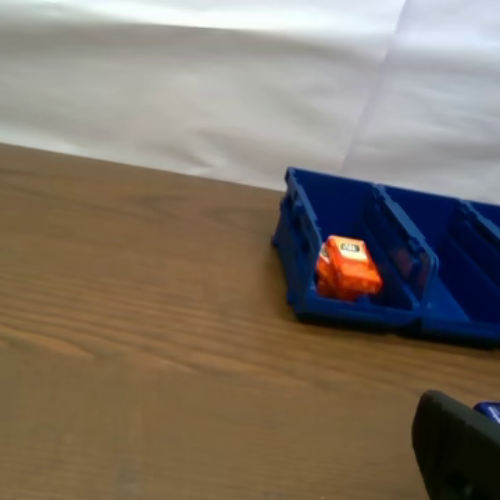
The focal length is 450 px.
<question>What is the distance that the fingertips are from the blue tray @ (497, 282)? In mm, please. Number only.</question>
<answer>428</answer>
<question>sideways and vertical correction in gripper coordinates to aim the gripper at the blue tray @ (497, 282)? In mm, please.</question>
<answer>right: 268, then down: 137</answer>
